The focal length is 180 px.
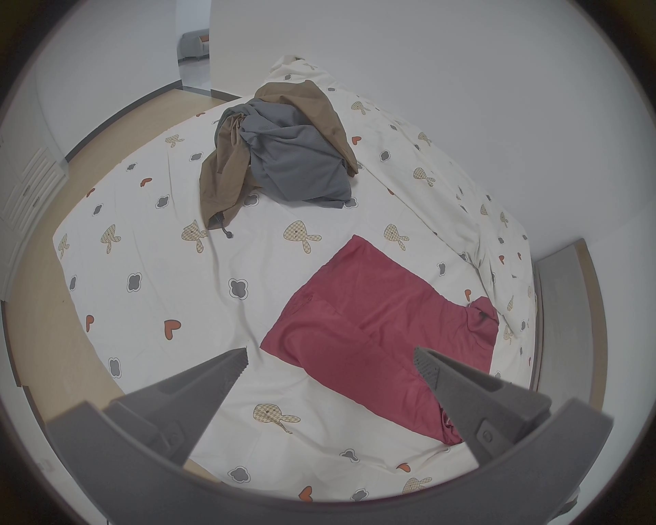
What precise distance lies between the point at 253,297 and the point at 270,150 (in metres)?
0.292

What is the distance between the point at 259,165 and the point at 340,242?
251mm

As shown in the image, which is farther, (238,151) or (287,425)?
(238,151)

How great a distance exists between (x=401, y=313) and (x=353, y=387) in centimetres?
18.7

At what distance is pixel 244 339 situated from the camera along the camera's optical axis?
281 mm

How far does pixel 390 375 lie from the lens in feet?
1.039

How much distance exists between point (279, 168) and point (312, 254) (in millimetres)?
197

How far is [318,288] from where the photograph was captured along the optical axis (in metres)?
0.356

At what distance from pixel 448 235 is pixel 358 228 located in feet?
1.099

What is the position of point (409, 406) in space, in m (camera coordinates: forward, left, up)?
(0.298, -0.176, -0.308)

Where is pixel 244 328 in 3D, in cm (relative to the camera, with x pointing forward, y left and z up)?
(29.0, 14.9, -11.7)

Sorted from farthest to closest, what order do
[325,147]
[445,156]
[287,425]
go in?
[445,156] > [325,147] > [287,425]

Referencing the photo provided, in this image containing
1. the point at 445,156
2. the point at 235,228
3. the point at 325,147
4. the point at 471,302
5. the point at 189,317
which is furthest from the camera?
the point at 445,156

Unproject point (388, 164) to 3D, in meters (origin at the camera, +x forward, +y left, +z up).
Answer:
(0.563, -0.216, 0.353)

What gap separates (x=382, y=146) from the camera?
57.7 centimetres

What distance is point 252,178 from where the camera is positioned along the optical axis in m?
0.362

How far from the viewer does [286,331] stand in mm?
291

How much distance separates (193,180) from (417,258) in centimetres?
66.2

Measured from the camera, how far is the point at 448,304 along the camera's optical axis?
42.4cm

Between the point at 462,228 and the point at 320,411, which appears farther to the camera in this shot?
the point at 462,228

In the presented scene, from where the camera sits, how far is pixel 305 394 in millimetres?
271

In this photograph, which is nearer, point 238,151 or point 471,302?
point 238,151

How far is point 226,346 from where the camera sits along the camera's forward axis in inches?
10.32
